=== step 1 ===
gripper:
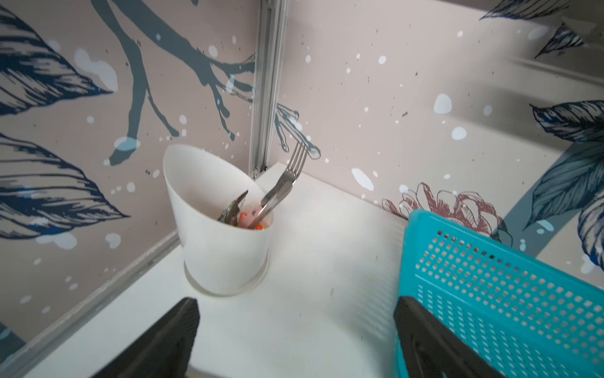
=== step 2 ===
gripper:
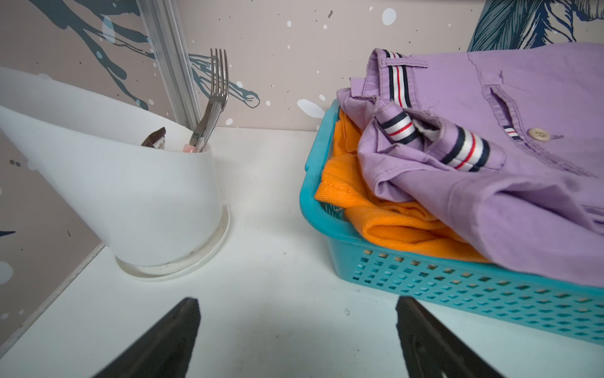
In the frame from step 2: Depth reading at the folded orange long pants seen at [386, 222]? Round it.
~11 centimetres.

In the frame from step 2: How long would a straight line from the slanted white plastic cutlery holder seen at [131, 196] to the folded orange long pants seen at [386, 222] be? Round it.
~17 centimetres.

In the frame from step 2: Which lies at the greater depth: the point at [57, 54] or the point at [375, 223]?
The point at [57, 54].

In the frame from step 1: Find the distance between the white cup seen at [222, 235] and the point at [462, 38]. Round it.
~45 centimetres.

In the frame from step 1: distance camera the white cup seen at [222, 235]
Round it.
~21 centimetres.

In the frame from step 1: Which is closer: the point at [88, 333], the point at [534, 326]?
The point at [88, 333].

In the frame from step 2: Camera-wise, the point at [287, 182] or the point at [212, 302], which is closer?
The point at [212, 302].

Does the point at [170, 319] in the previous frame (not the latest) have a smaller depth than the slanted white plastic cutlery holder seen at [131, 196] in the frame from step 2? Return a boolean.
True

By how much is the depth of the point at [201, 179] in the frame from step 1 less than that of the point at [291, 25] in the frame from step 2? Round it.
11 centimetres.

